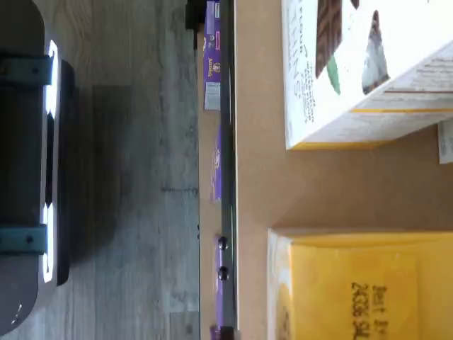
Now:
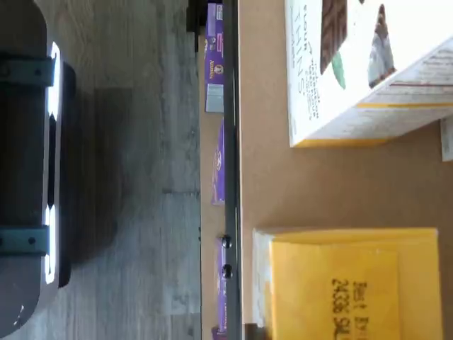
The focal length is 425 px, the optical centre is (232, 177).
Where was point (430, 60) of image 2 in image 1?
[424, 68]
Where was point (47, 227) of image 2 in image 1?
[45, 225]
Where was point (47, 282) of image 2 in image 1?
[45, 280]
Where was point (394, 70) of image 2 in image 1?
[388, 77]
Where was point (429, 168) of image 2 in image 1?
[426, 170]
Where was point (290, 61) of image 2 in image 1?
[286, 63]
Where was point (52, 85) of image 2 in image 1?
[49, 83]
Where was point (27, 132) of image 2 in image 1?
[24, 130]
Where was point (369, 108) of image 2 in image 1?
[364, 113]
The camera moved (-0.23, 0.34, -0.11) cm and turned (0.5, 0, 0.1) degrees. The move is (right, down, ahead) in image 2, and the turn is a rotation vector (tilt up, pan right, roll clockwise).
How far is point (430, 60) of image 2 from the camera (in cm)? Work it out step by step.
Same point in image 1: (424, 68)
Lens distortion: small
Without the rotation = (424, 68) rotated by (-0.5, 0, -0.1) degrees = (423, 72)
Parallax in y = 72 - 60 = 12 px
Pixels from centre = 72 - 177 = -105 px
Depth = (focal length × move down - pixels from centre × move ahead) / parallax = (425 × 0.34 - (-105) × (-0.11)) / 12 = (144.5 - 11.55) / 12 = 132.95 / 12 = 11.1 cm
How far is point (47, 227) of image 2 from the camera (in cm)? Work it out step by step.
Same point in image 1: (45, 225)
Lens distortion: small
Without the rotation = (45, 225) rotated by (-0.5, 0, -0.1) degrees = (45, 229)
Parallax in x = 45 - 47 = -2 px, too small to triangulate
Estimated depth ≈ 58.9 cm
